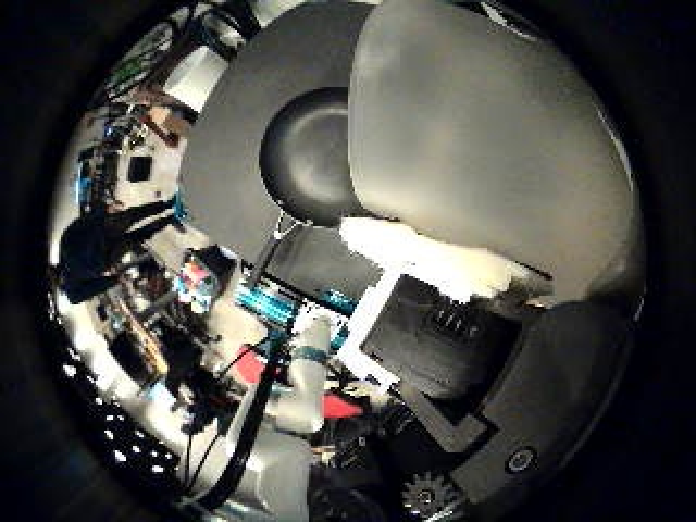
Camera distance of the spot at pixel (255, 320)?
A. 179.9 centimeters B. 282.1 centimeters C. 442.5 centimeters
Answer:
A
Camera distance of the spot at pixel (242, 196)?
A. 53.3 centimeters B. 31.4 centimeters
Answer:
B
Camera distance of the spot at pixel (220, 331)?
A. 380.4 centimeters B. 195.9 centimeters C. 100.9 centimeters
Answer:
B
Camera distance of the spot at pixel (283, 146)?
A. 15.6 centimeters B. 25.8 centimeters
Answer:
B
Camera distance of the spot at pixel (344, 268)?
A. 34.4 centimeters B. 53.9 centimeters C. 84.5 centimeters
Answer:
A
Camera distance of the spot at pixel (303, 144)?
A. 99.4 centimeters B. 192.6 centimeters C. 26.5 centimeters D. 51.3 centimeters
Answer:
C
